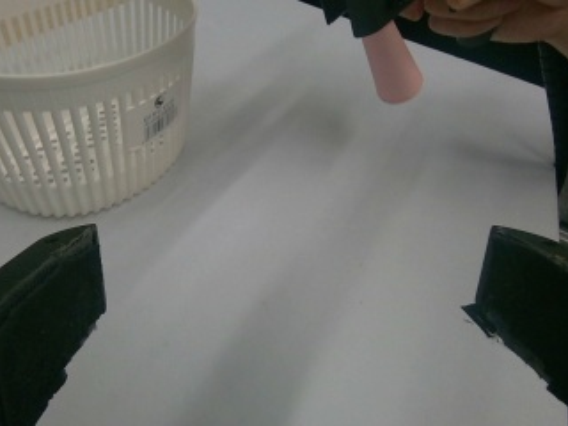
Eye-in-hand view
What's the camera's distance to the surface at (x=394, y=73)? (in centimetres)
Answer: 24.9 centimeters.
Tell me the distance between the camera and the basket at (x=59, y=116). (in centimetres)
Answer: 17.4 centimeters.
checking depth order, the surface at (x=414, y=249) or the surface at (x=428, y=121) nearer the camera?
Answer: The surface at (x=414, y=249).
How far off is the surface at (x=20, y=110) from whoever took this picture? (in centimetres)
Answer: 16.6 centimeters.
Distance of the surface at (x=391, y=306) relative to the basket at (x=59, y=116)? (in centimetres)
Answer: 21.3 centimeters.
